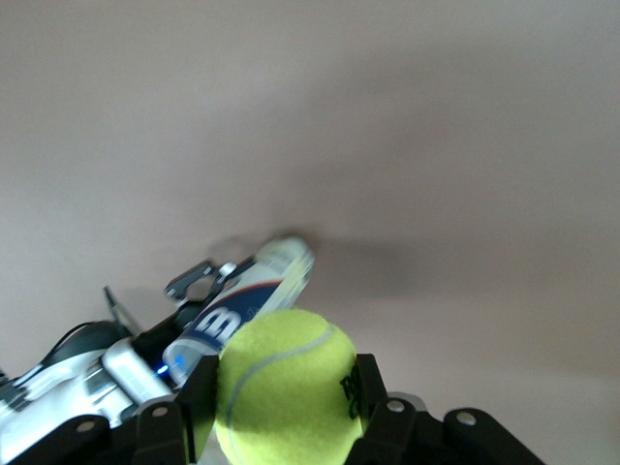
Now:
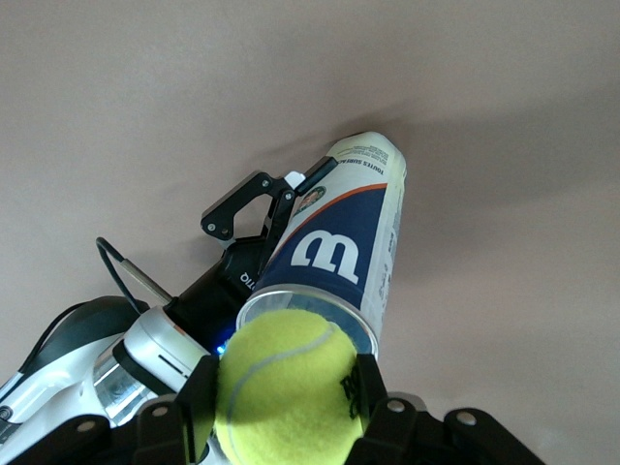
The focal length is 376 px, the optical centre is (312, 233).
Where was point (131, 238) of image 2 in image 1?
[133, 276]
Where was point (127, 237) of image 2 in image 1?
[131, 275]
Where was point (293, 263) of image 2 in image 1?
[197, 328]
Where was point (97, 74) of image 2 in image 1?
[126, 169]
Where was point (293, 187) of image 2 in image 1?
[225, 274]
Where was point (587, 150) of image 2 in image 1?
[426, 272]
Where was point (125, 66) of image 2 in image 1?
[144, 169]
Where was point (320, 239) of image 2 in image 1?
[219, 314]
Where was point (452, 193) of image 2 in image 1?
[347, 284]
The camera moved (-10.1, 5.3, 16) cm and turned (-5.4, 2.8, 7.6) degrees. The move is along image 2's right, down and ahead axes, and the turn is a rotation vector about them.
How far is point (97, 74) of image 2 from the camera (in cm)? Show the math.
Match in image 1: (126, 169)
Lens distortion: small
Without the rotation = (126, 169) rotated by (5.4, -2.8, -7.6) degrees = (89, 158)
Disparity in y = 158 - 74 = 84 px
Pixels from centre = 158 - 233 = -75 px
Depth = (focal length * move down - pixels from centre * move ahead) / disparity = (376 * 5.3 - (-75) * 16) / 84 = (1992.8 - (-1200)) / 84 = 3192.8 / 84 = 38.0 cm
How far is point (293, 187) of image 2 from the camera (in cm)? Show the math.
Match in image 1: (225, 274)
Lens distortion: small
Without the rotation = (225, 274) rotated by (5.4, -2.8, -7.6) degrees = (210, 251)
Disparity in x = 210 - 293 = -83 px
Pixels from centre = 210 - 312 = -102 px
Depth = (focal length * move right - pixels from centre * move ahead) / disparity = (376 * (-10.1) - (-102) * 16) / (-83) = (-3797.6 - (-1632)) / (-83) = -2165.6 / (-83) = 26.1 cm
